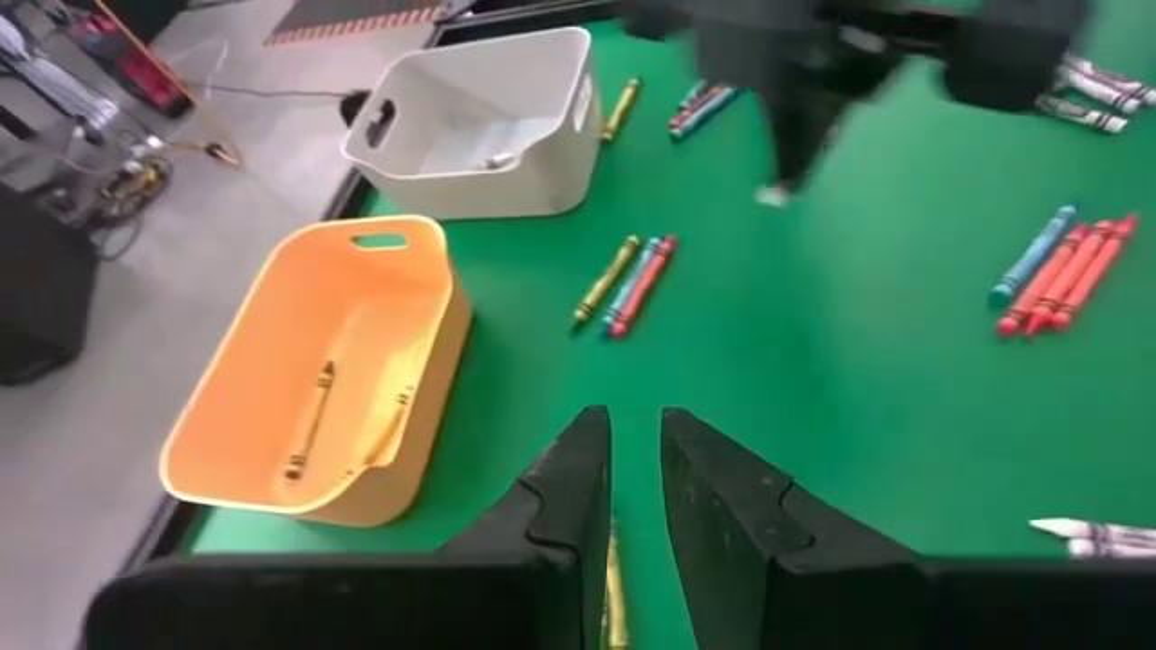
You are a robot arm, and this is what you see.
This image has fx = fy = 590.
How far off is the light-blue crayon at (x=1021, y=271) from whoever took this picture in mm?
About 335 millimetres.
the orange plastic tray, width
Use mm.
About 153 millimetres.
Which is at a greater distance from the camera, the orange plastic tray or the red-orange crayon at (x=1008, y=324)?
The orange plastic tray.
